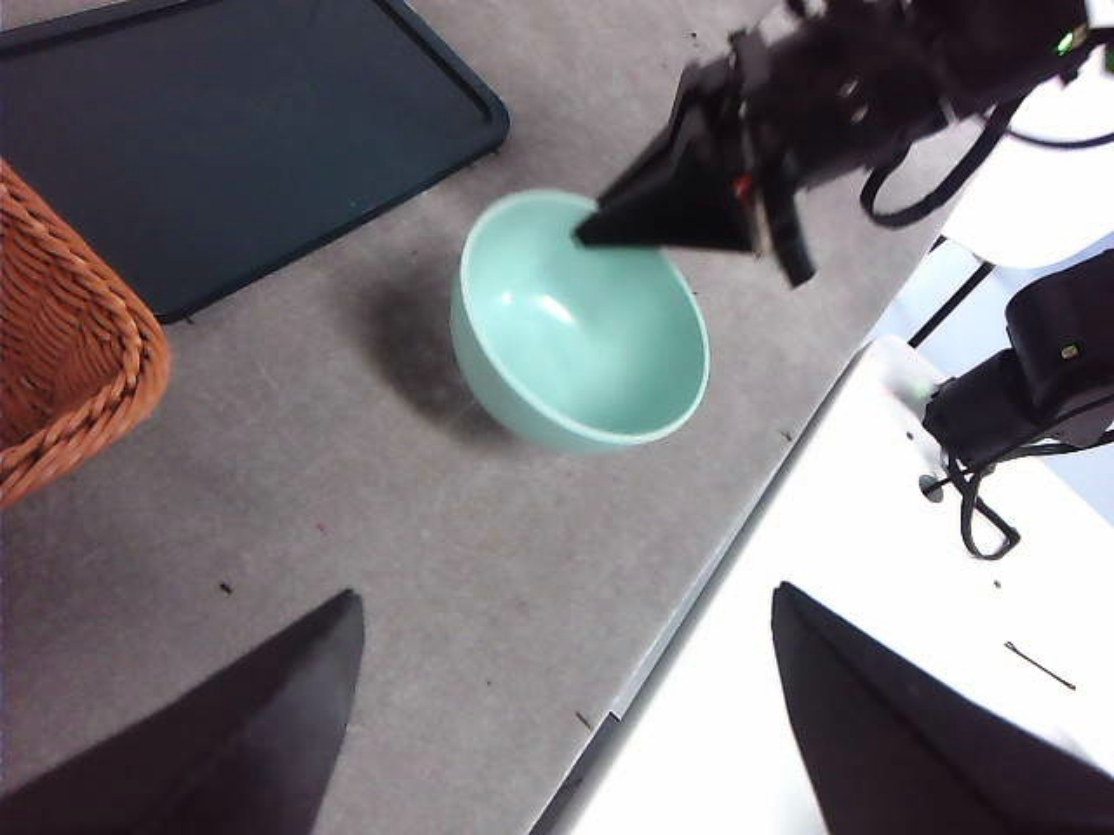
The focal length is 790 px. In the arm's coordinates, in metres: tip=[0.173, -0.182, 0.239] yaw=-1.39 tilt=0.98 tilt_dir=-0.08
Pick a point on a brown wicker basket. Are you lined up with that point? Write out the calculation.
Brown wicker basket: pixel (82, 347)
Where the gripper would land if lowered straight down: (363, 800)
Offset right in the picture ≈ -0.128 m
Offset up in the picture ≈ 0.136 m
Picture right, in the arm's axes = (cos(yaw), sin(yaw)) = (cos(-1.39), sin(-1.39)) = (0.180, -0.984)
Picture up, in the arm's axes = (-sin(yaw), cos(yaw)) = (0.984, 0.180)
Move = offset right × picture right + offset up × picture up = -0.128 × (0.180, -0.984) + 0.136 × (0.984, 0.180) = (0.111, 0.150) m
Goal = tip + move = (0.173, -0.182) + (0.111, 0.150) = (0.284, -0.032) m
Distance to move = √(0.111² + 0.150²) = 0.187 m
Lined up (within 0.02 m)? 0.187 ≥ 0.02, so no
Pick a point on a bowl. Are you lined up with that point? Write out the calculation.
Bowl: pixel (578, 340)
Where the gripper would land if lowered straight down: (363, 800)
Offset right in the picture ≈ 0.074 m
Offset up in the picture ≈ 0.215 m
Picture right, in the arm's axes = (cos(yaw), sin(yaw)) = (cos(-1.39), sin(-1.39)) = (0.180, -0.984)
Picture up, in the arm's axes = (-sin(yaw), cos(yaw)) = (0.984, 0.180)
Move = offset right × picture right + offset up × picture up = 0.074 × (0.180, -0.984) + 0.215 × (0.984, 0.180) = (0.225, -0.034) m
Goal = tip + move = (0.173, -0.182) + (0.225, -0.034) = (0.398, -0.216) m
Distance to move = √(0.225² + (-0.034)²) = 0.228 m
Lined up (within 0.02 m)? 0.228 ≥ 0.02, so no
